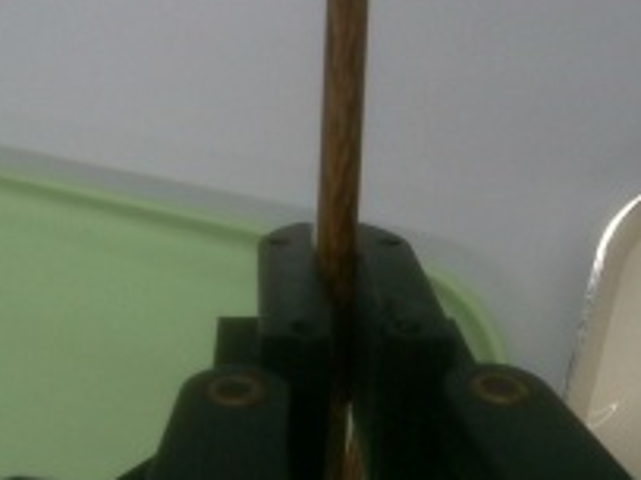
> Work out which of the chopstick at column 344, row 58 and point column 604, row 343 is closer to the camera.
The chopstick at column 344, row 58.
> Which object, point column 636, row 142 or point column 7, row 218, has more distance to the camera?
Point column 7, row 218.
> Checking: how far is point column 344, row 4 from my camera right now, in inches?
~3.5in.
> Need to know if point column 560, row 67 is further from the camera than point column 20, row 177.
No.
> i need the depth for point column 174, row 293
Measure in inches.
~8.1in.
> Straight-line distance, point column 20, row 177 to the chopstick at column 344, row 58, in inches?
~6.6in.
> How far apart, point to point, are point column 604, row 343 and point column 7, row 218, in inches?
~7.3in.
